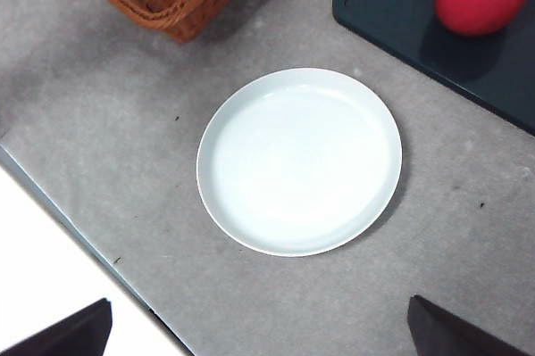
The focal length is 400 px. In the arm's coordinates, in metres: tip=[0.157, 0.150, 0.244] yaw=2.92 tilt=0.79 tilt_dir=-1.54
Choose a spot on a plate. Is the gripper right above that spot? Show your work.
Plate: at (299, 155)
Where the gripper would land: (327, 352)
Gap right in the image ≈ -0.015 m
Gap up in the image ≈ 0.175 m
Image right, in the arm's axes = (cos(yaw), sin(yaw)) = (cos(2.92), sin(2.92)) = (-0.976, 0.220)
Image up, in the arm's axes = (-sin(yaw), cos(yaw)) = (-0.220, -0.976)
Move = gap right · image right + gap up · image up = -0.015 · (-0.976, 0.220) + 0.175 · (-0.220, -0.976) = (-0.024, -0.174) m
Target = tip + move = (0.157, 0.150) + (-0.024, -0.174) = (0.133, -0.024) m
Distance to move = √((-0.024)² + (-0.174)²) = 0.176 m
Lined up (within 0.02 m)? 0.176 ≥ 0.02, so no
